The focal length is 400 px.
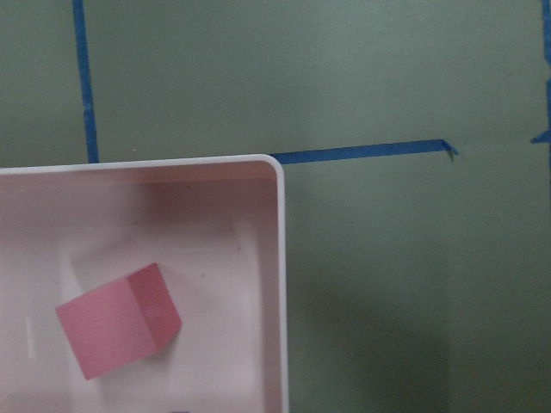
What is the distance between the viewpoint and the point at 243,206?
350 millimetres

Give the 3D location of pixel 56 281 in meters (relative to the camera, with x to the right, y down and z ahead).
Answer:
(-0.203, 0.071, 0.367)

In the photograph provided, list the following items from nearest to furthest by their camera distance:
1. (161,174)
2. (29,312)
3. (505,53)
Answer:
(161,174) → (505,53) → (29,312)

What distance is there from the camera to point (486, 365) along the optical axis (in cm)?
34.0

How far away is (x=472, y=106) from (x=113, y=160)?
0.315 m

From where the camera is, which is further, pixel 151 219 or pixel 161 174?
pixel 151 219

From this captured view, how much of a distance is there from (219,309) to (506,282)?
9.77 inches

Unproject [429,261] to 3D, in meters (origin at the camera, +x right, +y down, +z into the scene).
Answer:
(0.130, 0.048, 0.340)

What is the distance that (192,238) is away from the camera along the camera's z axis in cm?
35.5

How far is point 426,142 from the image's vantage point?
33.6 centimetres

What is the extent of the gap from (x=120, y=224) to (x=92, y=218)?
0.027m

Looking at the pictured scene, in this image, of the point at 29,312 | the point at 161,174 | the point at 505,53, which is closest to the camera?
the point at 161,174

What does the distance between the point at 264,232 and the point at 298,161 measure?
2.72 inches

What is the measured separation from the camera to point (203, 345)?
0.359m

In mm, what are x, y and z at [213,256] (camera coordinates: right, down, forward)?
(-57, 46, 354)

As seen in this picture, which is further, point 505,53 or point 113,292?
point 505,53

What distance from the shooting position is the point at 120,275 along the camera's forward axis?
36.3cm

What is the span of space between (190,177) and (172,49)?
11.6cm

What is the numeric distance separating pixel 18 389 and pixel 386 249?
366 millimetres

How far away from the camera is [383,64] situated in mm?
336

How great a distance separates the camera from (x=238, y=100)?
13.69 inches

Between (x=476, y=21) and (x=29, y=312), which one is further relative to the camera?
(x=29, y=312)

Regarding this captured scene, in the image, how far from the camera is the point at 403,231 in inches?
13.42
